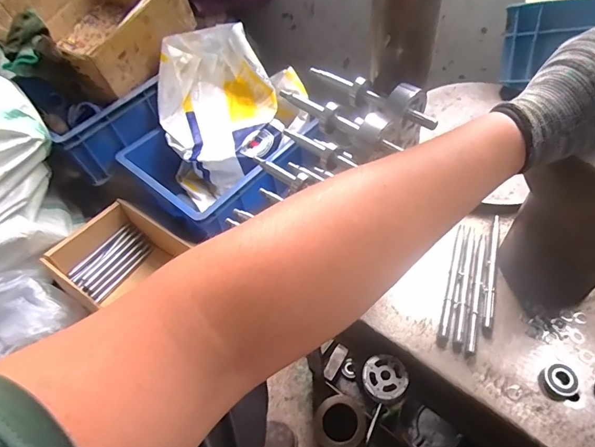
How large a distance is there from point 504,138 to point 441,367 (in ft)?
0.90

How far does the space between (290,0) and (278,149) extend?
1.911ft

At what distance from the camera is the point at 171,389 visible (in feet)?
0.68

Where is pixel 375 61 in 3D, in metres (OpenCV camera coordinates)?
(0.082, -0.169, 0.430)

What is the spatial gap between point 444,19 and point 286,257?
94.4 centimetres

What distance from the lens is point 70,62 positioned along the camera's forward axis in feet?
2.70

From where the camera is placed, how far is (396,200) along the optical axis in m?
0.26

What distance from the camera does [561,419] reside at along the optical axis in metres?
0.40

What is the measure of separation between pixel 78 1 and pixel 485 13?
94.0 centimetres

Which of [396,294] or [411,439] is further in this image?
[411,439]

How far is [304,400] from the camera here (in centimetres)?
86.0

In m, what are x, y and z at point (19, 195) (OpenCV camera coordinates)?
(-0.514, -0.051, 0.828)

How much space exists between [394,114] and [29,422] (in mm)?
357

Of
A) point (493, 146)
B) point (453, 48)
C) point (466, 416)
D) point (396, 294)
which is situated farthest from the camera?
point (453, 48)

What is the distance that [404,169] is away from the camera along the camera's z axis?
27.2 centimetres

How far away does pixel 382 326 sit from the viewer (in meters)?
0.48

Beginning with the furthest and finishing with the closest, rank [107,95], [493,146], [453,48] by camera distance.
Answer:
[453,48] > [107,95] > [493,146]

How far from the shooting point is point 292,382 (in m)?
0.88

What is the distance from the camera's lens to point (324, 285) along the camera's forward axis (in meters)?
0.23

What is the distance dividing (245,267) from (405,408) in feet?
2.30

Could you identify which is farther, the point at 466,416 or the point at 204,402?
the point at 466,416

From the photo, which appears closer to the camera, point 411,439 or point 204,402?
point 204,402

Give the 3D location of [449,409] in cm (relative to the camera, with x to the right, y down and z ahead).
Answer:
(29.2, 35.5, 77.4)
